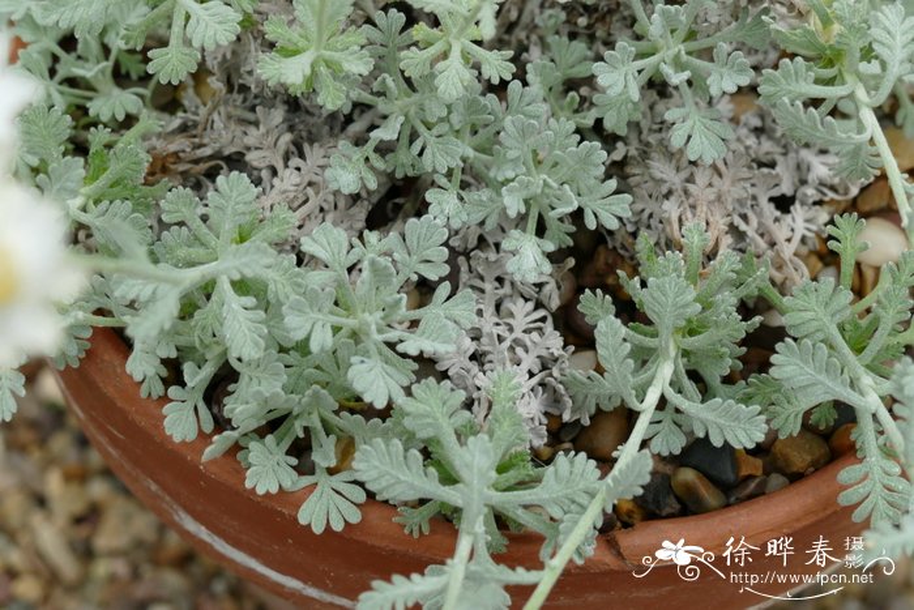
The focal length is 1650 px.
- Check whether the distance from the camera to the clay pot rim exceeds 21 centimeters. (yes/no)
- yes
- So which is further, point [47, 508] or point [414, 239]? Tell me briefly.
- Point [47, 508] lies farther out.
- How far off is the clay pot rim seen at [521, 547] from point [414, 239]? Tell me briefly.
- It's about 8.7 centimeters.
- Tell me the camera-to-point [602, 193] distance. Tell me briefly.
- Estimated at 45.1 centimeters.
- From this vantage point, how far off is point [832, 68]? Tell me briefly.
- 45.6 centimeters from the camera.
